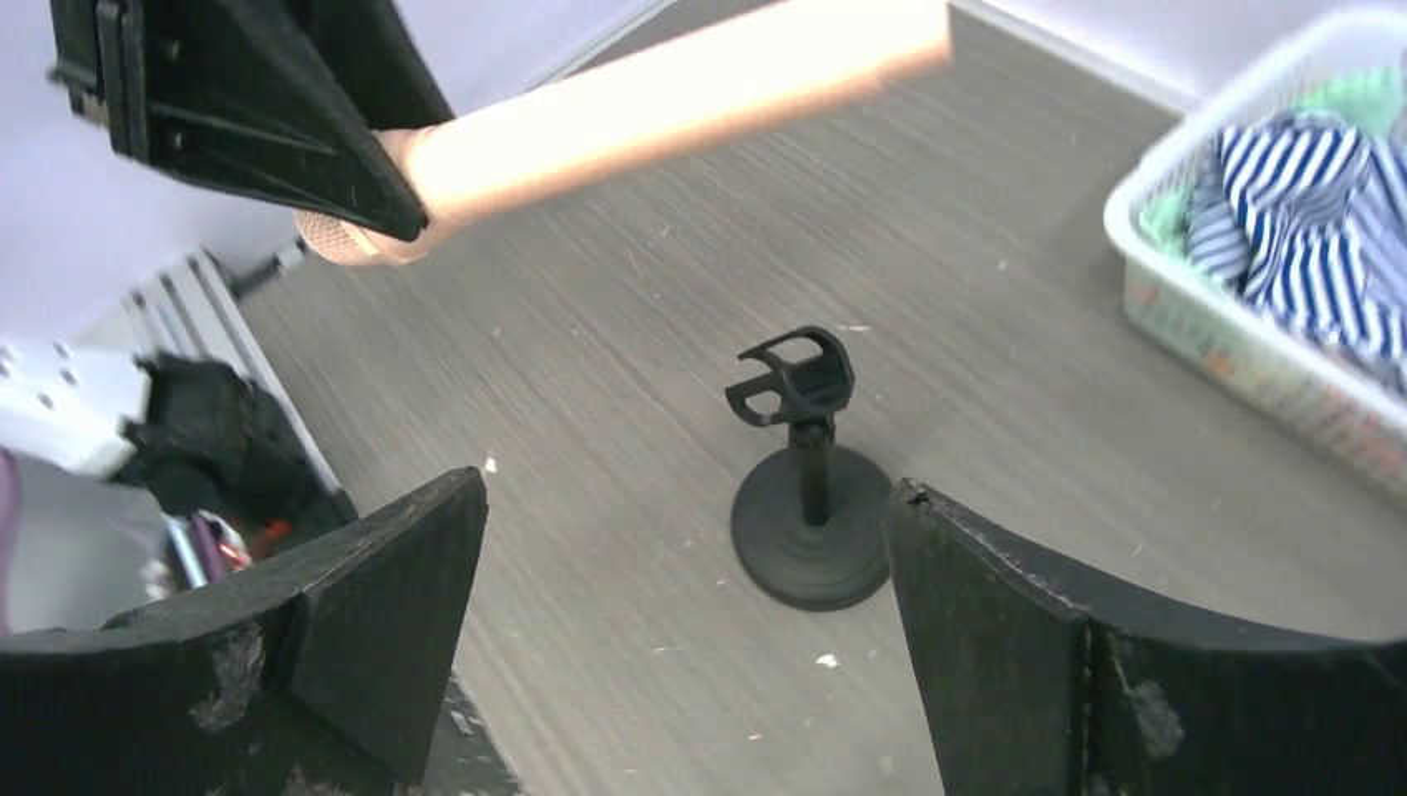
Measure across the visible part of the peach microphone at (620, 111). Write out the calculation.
Real size ≈ 3.2 cm
Endpoints: (604, 65), (640, 165)
Size in pixels = √((640 − 604)² + (165 − 65)²) = 106 px
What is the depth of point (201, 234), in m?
0.699
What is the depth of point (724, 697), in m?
0.438
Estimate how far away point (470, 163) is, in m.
0.234
